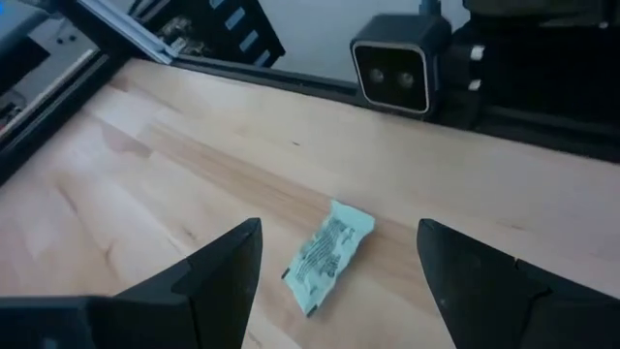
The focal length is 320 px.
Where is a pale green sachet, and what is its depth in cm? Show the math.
Pixel: (322, 260)
Endpoints: (296, 298), (355, 210)
Apparent size = sqrt((355 - 296)**2 + (298 - 210)**2) = 106 px
Actual size ~ 5.4 cm
Distance = focal length * actual size / apparent size = 320 * 5.4 / 106 = 16.3 cm
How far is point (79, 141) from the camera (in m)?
0.37
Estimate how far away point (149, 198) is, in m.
0.26
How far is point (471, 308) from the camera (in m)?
0.08
